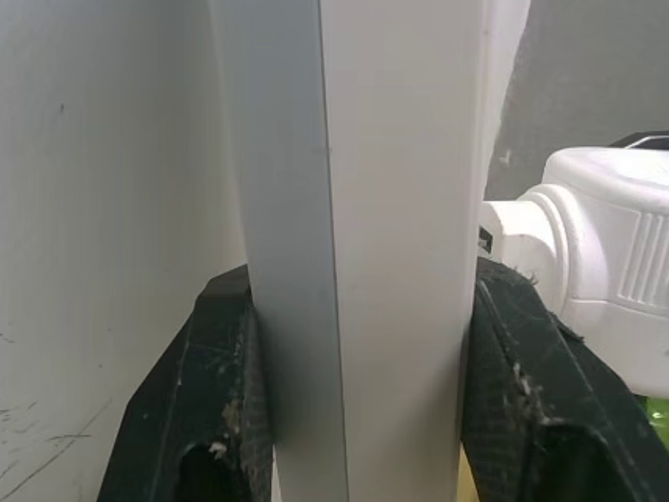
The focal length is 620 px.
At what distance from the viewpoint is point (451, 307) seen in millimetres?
73

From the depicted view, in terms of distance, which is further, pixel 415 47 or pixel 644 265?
pixel 644 265

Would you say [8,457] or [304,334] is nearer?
[304,334]

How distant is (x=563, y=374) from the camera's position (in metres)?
0.066

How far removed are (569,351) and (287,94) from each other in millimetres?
42

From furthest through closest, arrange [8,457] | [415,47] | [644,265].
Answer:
[8,457] → [644,265] → [415,47]

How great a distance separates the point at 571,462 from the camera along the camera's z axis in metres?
0.063

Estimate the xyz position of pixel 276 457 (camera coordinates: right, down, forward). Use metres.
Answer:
(-0.008, 0.029, 0.087)

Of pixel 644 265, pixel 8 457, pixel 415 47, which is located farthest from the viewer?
pixel 8 457

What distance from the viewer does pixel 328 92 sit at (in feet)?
0.202

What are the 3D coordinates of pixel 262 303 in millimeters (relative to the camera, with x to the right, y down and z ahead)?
(-9, 6, 76)

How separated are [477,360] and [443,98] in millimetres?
32

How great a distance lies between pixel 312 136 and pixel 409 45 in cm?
1.3

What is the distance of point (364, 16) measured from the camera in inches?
2.32

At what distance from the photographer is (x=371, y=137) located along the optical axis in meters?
0.063

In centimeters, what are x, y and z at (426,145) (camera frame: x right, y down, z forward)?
(1.0, -1.1, 6.5)

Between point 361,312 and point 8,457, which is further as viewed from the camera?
point 8,457

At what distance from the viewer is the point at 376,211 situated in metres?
0.067

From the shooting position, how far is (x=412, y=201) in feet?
0.219

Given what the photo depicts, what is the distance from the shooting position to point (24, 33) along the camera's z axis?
15.7 centimetres

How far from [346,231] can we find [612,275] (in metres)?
0.064
